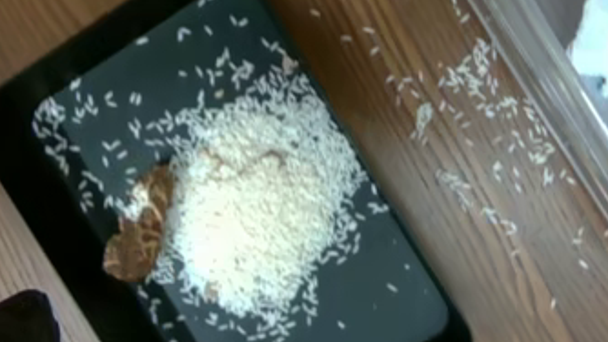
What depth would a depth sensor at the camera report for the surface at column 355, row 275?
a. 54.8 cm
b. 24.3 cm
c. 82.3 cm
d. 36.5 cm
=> d
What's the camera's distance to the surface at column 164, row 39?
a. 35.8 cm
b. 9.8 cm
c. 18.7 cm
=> a
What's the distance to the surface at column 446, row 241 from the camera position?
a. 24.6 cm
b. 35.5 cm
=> b
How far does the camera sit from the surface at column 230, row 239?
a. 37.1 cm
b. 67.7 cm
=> a
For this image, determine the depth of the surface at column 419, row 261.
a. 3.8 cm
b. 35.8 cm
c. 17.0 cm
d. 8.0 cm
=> b
